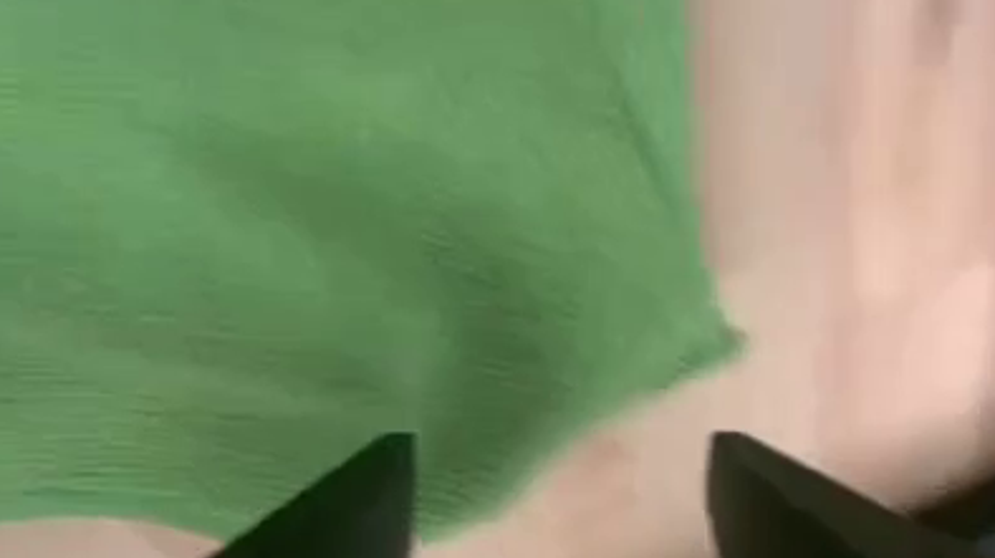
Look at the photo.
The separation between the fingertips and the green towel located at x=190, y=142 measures 7 centimetres.
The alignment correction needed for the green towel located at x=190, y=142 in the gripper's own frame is 6 centimetres to the left and 4 centimetres up.
